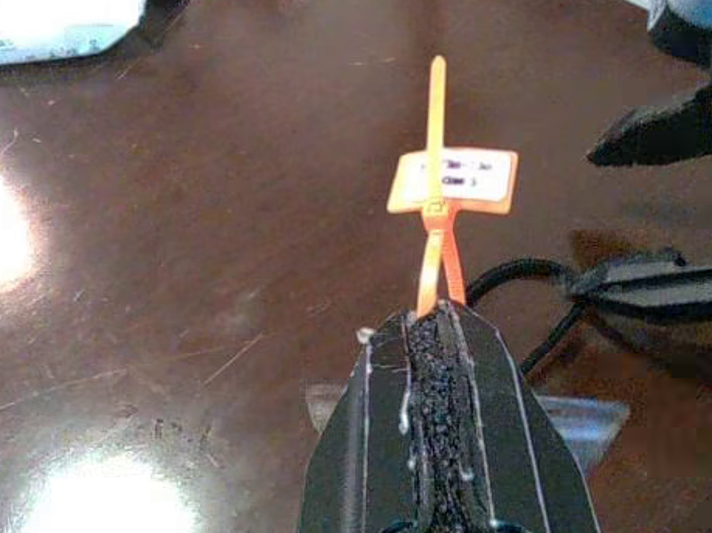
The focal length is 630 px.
[INFO] the spot at pixel column 259, row 493 depth estimate: 23 cm.
[INFO] the spot at pixel column 114, row 281 distance from lens: 31 cm.
[INFO] depth at the spot at pixel column 335, row 493: 7 cm.
[INFO] closer: the spot at pixel column 238, row 498 or the spot at pixel column 388, row 357: The spot at pixel column 388, row 357.
[INFO] camera range to the spot at pixel column 532, row 30: 39 cm.
